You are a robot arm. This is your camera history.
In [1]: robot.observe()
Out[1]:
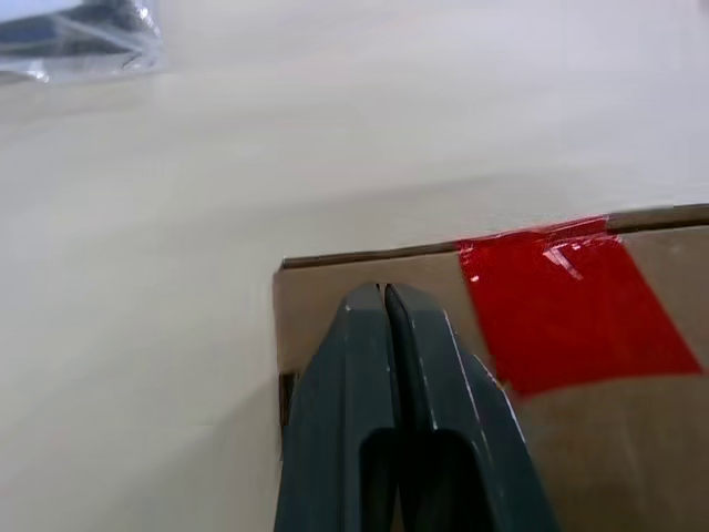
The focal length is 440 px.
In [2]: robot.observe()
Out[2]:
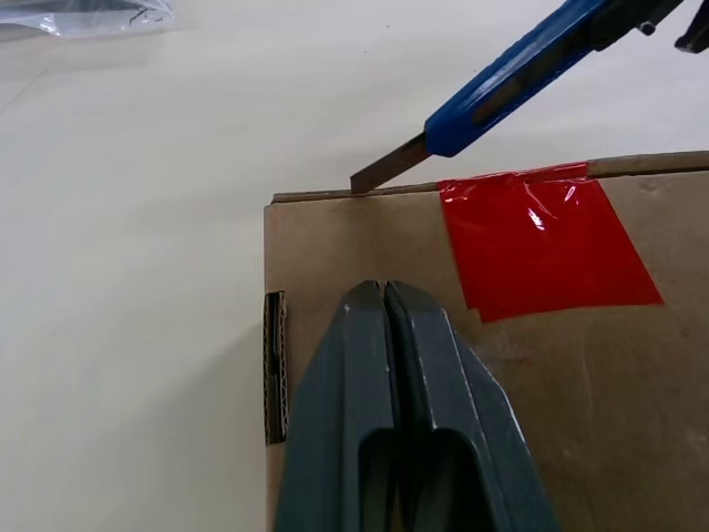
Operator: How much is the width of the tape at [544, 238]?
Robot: I'd estimate 0.046m.
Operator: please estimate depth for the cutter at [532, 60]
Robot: 0.100m or so.
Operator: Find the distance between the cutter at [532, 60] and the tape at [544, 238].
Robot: About 0.044m apart.
